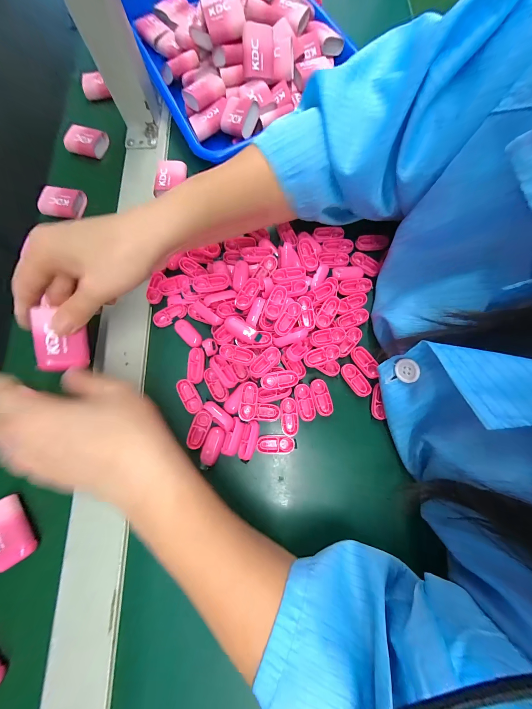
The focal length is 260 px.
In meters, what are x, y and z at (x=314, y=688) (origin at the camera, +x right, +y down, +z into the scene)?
(0.024, 0.168, 0.128)

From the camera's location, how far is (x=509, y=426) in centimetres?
14.1

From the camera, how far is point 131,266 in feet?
0.60

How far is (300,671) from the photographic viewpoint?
131mm

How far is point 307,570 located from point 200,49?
55.3 centimetres

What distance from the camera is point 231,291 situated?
0.25 m

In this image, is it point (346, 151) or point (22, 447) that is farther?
point (346, 151)

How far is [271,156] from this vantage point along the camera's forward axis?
7.93 inches

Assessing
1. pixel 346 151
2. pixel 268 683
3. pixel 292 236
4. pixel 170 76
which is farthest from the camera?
pixel 170 76

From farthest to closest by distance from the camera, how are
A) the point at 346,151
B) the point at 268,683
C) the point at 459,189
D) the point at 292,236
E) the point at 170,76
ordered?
the point at 170,76 > the point at 292,236 > the point at 346,151 > the point at 459,189 > the point at 268,683

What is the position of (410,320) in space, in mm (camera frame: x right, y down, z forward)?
(120, -29, 213)

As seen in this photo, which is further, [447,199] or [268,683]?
[447,199]

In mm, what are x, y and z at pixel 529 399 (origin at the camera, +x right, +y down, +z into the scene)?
(144, 25, 139)

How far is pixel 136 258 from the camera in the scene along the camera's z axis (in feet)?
0.60

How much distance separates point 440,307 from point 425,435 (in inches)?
4.06

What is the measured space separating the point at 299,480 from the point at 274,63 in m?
0.48

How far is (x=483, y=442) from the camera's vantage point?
0.16 metres

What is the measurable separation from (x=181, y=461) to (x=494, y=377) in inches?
7.75

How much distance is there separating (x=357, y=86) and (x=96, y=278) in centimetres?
24.0

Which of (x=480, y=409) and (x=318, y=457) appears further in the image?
(x=318, y=457)

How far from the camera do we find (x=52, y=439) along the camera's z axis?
14.5 centimetres

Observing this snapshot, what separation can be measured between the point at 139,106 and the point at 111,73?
1.34 inches

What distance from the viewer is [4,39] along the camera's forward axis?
34.8 centimetres
